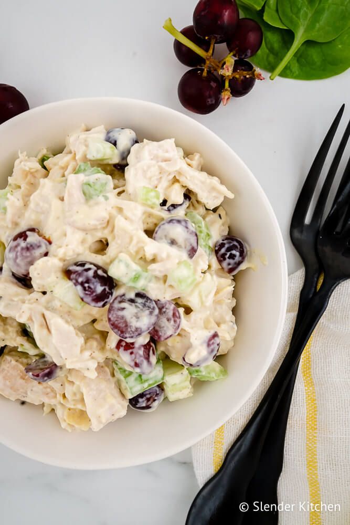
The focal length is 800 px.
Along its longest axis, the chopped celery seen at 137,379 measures 1.8cm.
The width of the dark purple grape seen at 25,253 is 1.9cm.
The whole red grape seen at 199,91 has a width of 1.9cm.
